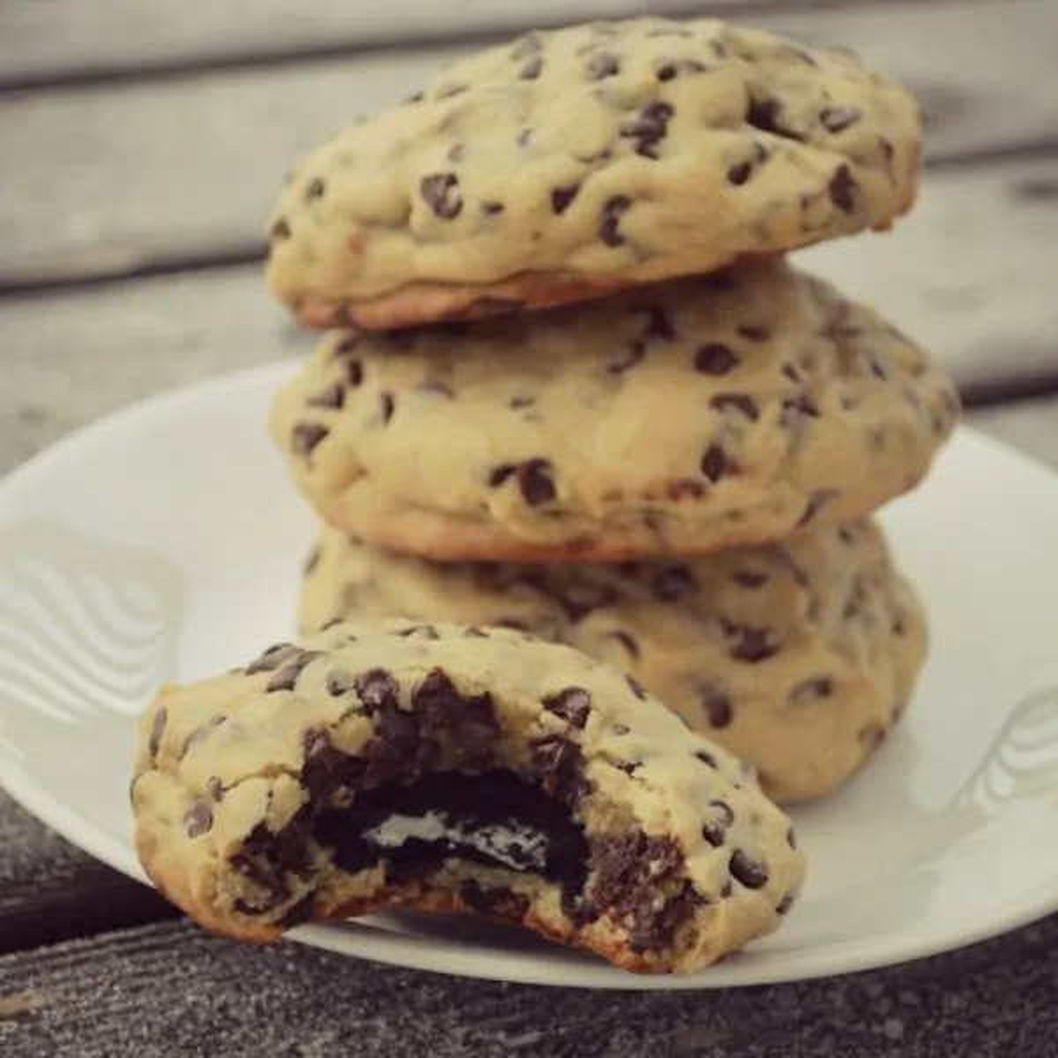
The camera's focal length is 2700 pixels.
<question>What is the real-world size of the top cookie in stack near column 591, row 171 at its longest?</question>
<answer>8.6 centimetres</answer>
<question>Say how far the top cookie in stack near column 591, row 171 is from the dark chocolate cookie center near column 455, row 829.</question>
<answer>8.7 centimetres</answer>
